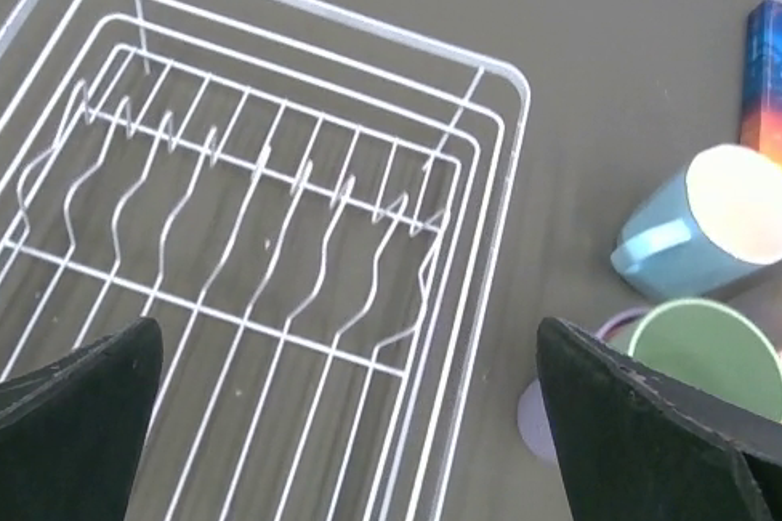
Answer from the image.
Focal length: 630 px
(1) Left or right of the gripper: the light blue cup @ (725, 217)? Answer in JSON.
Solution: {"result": "right"}
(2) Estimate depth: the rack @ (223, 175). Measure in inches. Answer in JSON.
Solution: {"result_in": 18.1}
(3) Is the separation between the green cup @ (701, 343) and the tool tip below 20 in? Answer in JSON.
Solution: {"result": true}
